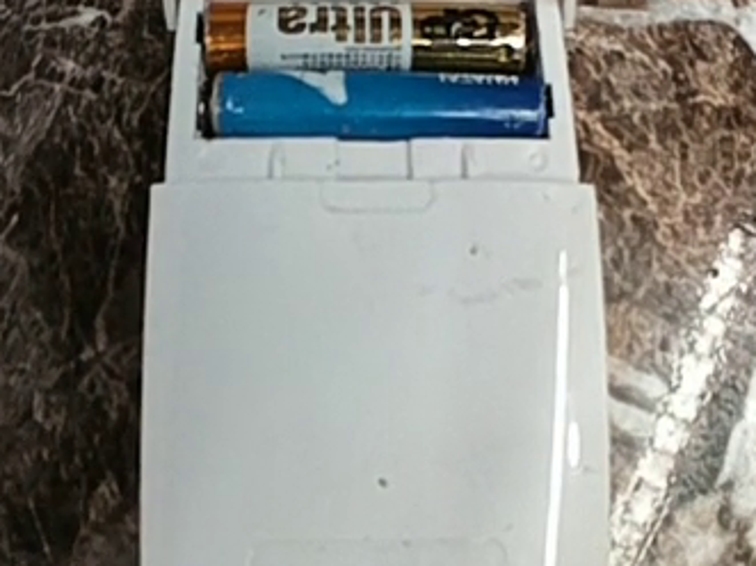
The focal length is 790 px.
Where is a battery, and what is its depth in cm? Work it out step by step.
Pixel: (343, 35)
Edge pixels: (204, 35), (530, 38)
Size in the image = √((530 - 204)² + (38 - 35)²) = 326 px
Actual size ≈ 4.2 cm
Depth = focal length · actual size / size in the image = 790 · 4.2 / 326 = 10.2 cm
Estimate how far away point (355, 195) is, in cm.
9.1
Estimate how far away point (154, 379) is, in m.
0.09
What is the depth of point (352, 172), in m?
0.09
